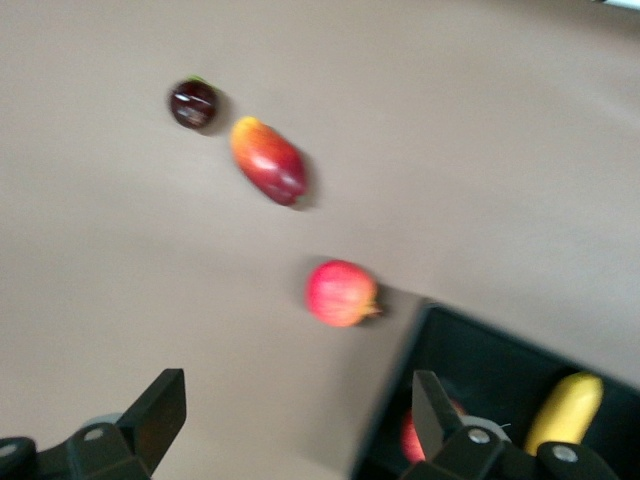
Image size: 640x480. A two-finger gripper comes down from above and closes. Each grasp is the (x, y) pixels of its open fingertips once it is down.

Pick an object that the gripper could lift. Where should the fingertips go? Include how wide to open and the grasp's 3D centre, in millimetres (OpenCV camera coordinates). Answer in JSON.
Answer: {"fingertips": [[543, 368], [606, 410]], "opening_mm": 80, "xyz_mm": [286, 165, 438]}

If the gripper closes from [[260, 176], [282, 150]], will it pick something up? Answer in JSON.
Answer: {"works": false, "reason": "too_narrow"}

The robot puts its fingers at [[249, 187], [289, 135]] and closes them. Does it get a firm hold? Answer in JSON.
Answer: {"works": true}

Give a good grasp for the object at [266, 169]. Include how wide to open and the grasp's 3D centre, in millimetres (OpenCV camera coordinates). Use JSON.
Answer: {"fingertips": [[248, 189], [295, 136]], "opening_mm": 87, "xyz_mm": [-64, -100, 480]}

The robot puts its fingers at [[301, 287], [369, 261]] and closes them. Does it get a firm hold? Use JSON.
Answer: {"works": false, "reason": "slips"}

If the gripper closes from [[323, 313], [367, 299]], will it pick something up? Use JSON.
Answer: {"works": false, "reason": "too_narrow"}

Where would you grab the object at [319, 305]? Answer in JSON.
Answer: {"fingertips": [[305, 303], [379, 284]]}

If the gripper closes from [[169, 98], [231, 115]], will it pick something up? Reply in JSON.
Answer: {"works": true}

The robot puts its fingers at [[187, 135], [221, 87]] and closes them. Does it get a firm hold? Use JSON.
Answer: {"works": true}

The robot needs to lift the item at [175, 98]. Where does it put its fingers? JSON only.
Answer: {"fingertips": [[183, 135], [215, 80]]}

